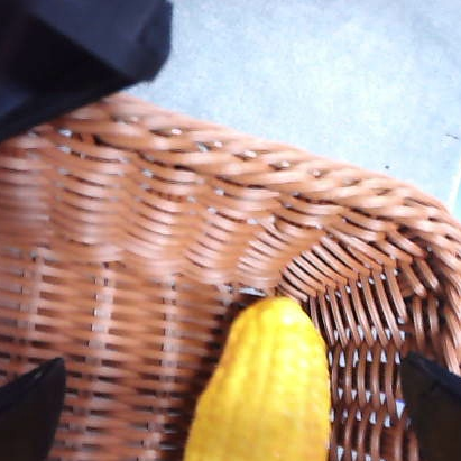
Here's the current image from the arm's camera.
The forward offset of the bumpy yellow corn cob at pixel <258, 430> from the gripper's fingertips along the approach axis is 0.7 in.
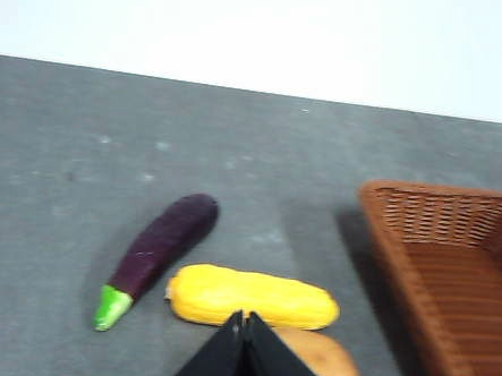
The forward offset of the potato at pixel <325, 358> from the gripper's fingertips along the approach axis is 6.4 in.
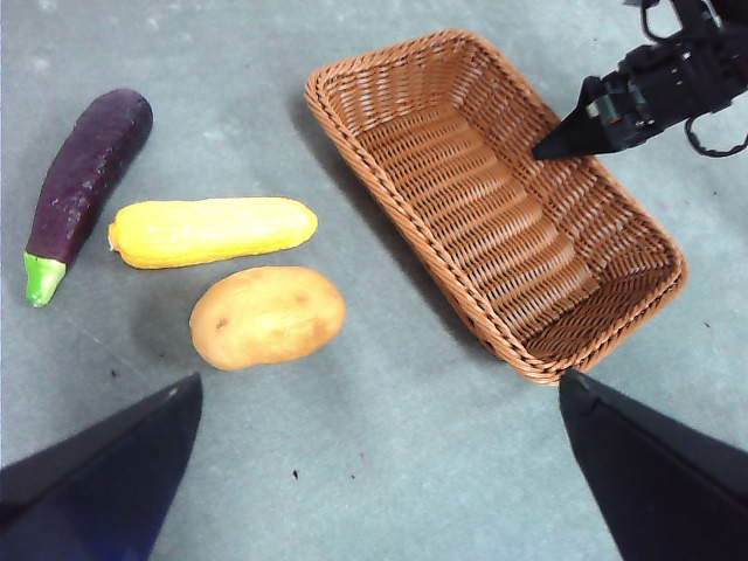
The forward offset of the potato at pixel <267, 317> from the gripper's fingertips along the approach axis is 6.4 in.
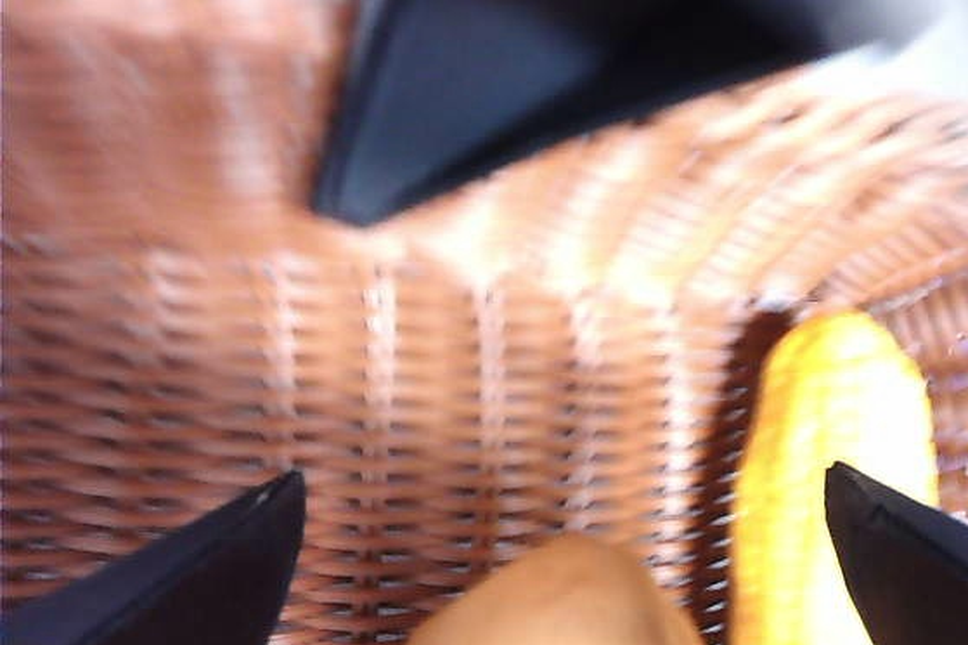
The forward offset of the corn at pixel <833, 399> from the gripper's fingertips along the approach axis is 2.7 in.
